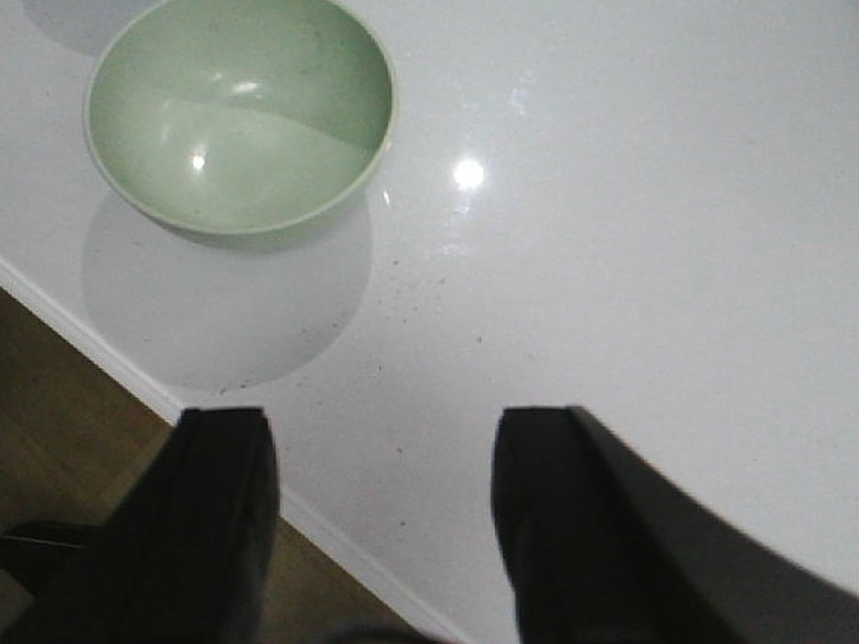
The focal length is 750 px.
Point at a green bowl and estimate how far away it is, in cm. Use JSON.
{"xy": [238, 105], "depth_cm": 37.2}
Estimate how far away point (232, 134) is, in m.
0.369
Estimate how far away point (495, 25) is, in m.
0.421
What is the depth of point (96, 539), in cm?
8.3
